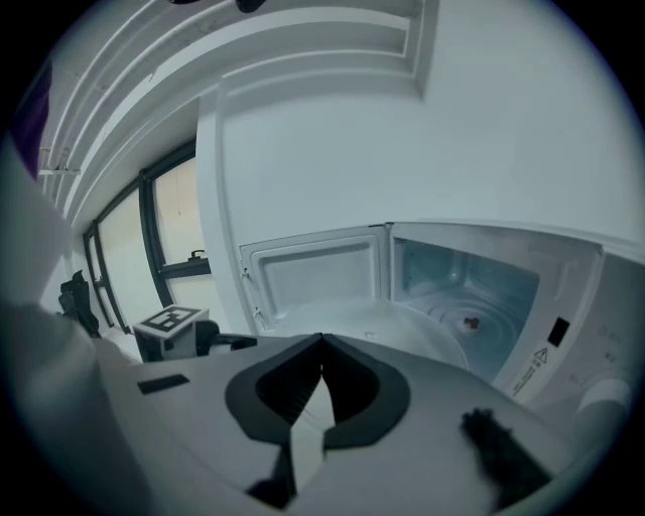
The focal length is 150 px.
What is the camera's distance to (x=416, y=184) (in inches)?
20.20

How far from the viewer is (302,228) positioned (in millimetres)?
569

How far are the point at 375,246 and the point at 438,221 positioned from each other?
161 millimetres

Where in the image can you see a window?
(151,252)

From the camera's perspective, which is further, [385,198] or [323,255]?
[385,198]

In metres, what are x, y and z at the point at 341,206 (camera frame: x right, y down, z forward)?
(0.068, -0.193, 0.548)

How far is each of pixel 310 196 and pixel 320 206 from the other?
54 millimetres

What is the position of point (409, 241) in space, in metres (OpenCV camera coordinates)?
(0.201, -0.038, 0.324)

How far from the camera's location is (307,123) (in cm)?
48.7

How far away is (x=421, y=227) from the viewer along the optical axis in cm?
21.8

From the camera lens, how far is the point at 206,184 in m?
0.49

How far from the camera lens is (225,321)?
0.94 metres

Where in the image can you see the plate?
(379, 328)

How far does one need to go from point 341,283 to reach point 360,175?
0.42m

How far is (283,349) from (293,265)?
0.27m

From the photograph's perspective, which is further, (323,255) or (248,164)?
(248,164)

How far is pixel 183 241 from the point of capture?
861 millimetres

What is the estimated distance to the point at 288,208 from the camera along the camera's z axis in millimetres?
556
